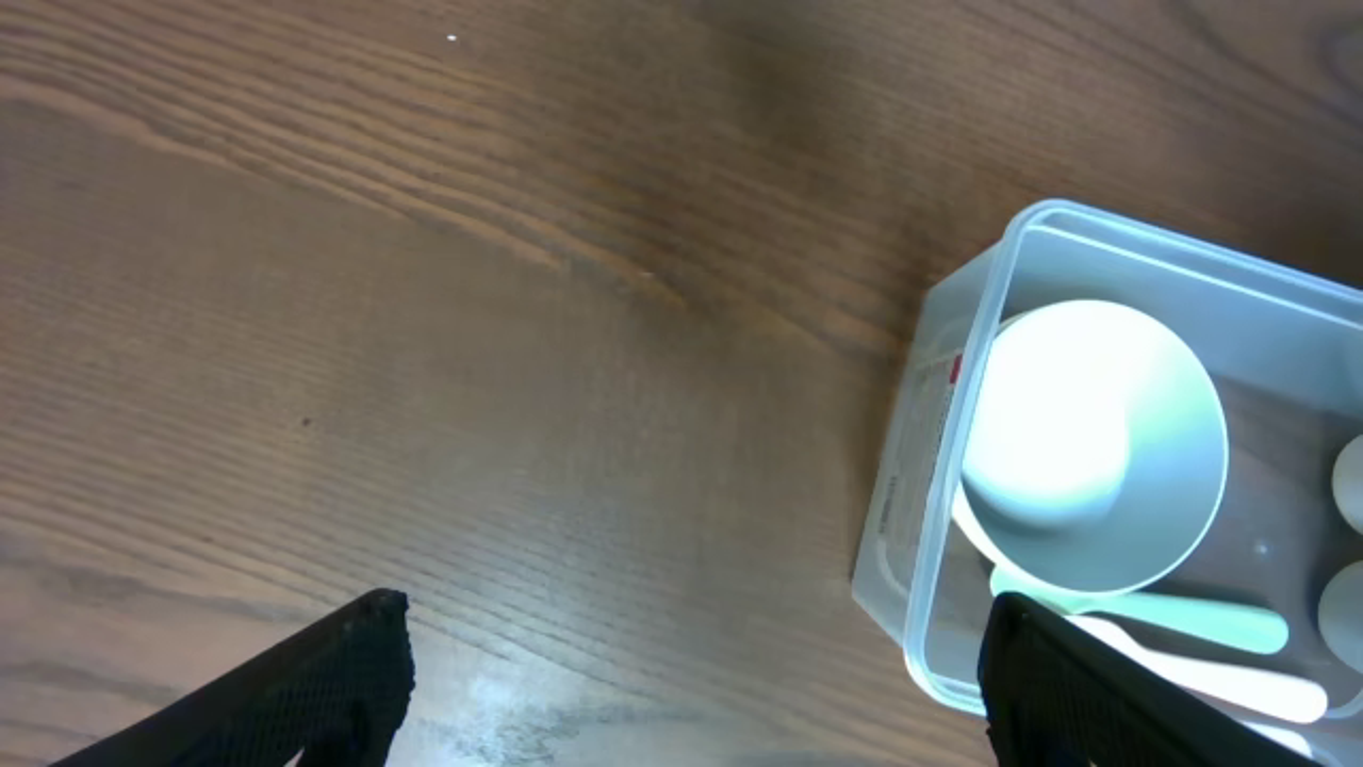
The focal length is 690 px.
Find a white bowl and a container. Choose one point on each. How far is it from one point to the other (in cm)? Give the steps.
White bowl: pixel (1099, 523), depth ≈ 31.0 cm
Container: pixel (1266, 320), depth ≈ 28.6 cm
Difference in the image plane ≈ 10.5 cm
Depth difference = 31.0 - 28.6 = 2.4 cm
Distance = √(difference in the image plane² + depth difference²) = √(10.5² + 2.4²) = 10.8 cm
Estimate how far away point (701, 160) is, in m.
0.340
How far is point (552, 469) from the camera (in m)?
0.322
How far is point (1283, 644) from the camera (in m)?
0.336
